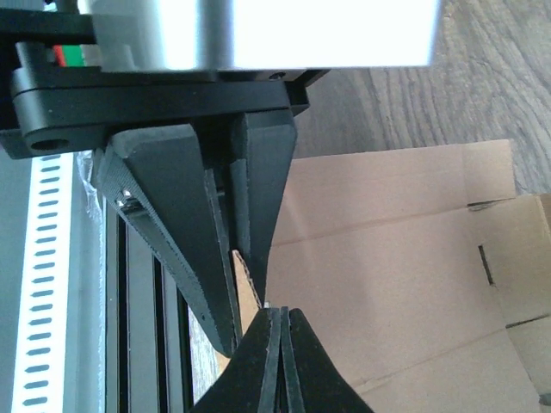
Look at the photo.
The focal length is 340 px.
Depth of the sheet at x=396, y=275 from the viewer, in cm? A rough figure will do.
25 centimetres
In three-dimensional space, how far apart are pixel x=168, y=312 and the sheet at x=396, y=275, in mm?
179 millimetres
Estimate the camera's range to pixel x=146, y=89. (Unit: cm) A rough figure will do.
8 centimetres
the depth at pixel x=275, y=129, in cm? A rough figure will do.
10 centimetres
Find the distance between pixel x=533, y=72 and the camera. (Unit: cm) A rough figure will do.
31 centimetres
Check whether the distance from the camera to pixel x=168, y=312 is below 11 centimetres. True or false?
false
